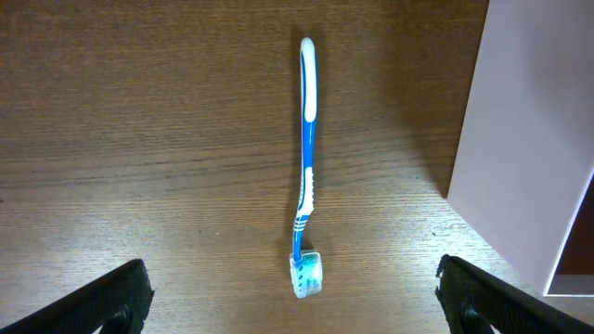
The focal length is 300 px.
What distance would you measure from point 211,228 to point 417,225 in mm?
161

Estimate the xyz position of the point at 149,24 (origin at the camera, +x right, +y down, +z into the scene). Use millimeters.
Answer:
(-88, -85, 177)

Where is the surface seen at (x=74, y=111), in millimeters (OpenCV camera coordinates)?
(-146, -37, 195)

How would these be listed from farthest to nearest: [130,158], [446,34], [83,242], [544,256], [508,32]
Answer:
[83,242], [130,158], [446,34], [508,32], [544,256]

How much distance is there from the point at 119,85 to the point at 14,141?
3.38 inches

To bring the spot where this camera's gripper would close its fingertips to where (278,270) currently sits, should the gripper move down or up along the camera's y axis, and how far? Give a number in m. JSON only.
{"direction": "down", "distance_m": 0.051}

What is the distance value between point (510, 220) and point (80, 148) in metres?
0.27

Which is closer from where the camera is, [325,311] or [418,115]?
[418,115]

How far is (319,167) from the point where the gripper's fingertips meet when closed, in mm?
126

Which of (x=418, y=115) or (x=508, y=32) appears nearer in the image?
(x=508, y=32)

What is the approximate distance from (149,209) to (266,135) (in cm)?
10.5

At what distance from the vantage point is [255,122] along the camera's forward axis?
0.20 metres

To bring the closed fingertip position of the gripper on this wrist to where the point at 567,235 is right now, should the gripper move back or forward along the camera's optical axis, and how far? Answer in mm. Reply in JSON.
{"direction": "forward", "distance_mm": 31}

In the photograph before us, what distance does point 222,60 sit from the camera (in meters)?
0.19

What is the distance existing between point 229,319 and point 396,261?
15.6 centimetres

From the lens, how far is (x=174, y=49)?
0.600 ft

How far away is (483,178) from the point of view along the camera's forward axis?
18.1 cm

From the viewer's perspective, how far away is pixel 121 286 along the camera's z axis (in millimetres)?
79

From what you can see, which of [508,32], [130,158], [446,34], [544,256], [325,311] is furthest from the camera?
[325,311]

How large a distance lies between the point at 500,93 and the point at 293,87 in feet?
0.39

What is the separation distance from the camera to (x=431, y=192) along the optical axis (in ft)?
0.74

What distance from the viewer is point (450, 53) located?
0.19 metres

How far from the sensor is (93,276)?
9.68 inches

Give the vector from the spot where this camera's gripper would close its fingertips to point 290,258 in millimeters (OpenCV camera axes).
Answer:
(-5, 37, 141)

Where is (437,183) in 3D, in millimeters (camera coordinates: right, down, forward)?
(103, 11, 223)

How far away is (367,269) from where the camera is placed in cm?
25.2

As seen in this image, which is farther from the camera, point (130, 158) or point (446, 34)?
point (130, 158)
